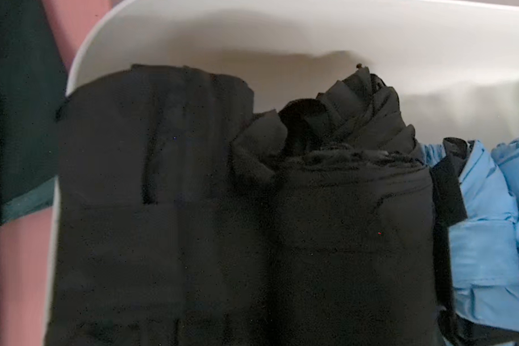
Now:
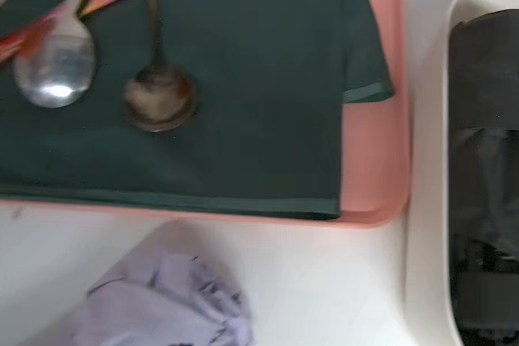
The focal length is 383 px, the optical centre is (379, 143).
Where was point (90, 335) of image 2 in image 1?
out of view
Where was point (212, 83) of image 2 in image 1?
out of view
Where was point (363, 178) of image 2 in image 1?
hidden
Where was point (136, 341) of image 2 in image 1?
out of view
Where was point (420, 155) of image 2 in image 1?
hidden
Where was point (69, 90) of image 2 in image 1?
out of view
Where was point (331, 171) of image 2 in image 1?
out of view
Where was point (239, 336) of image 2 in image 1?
out of view
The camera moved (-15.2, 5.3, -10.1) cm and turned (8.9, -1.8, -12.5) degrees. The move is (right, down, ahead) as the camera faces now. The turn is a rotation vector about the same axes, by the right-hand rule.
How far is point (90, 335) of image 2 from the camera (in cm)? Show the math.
Same point in image 1: out of view, so can't triangulate
Depth by eye: about 15.7 cm
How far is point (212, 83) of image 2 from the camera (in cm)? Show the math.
Same point in image 1: out of view, so can't triangulate
Depth by eye: about 25.5 cm
